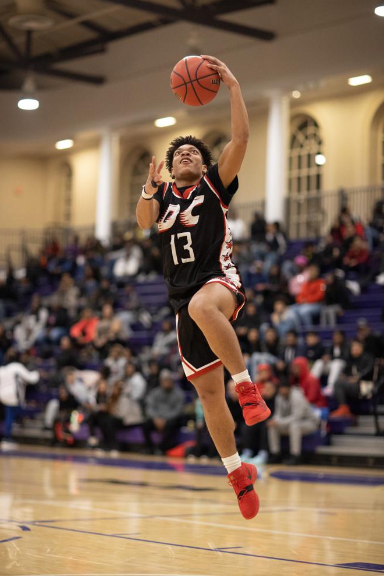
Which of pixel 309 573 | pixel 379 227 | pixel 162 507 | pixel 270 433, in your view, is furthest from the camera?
pixel 379 227

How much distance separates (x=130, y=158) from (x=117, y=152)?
2.08 metres

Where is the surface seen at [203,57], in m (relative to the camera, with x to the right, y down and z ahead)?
(0.07, -1.31, 4.91)

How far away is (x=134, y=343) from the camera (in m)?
17.7

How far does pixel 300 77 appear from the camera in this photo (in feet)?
63.3

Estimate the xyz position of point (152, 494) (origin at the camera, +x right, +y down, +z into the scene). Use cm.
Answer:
(-36, 185, 776)

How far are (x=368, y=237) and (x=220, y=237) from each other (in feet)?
40.1

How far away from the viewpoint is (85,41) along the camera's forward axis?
892 inches

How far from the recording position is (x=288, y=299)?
1566 cm

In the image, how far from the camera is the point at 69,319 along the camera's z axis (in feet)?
64.0

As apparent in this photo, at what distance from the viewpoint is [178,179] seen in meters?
5.03

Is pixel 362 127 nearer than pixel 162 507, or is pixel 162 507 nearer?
pixel 162 507

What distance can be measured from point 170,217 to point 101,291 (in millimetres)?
14788

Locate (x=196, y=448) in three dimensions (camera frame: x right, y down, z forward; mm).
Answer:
(75, 2433, 13167)

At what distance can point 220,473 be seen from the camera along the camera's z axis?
34.8 ft

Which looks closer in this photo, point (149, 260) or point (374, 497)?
point (374, 497)

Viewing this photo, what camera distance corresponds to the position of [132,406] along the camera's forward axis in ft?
47.9

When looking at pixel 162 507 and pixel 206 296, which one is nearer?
pixel 206 296

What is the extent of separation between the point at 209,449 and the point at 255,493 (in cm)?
881

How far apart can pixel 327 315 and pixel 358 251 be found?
1673 millimetres

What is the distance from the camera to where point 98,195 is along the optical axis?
2465 centimetres

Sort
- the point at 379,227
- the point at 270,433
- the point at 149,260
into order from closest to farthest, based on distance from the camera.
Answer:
the point at 270,433 < the point at 379,227 < the point at 149,260

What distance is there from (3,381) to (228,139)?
10.4 metres
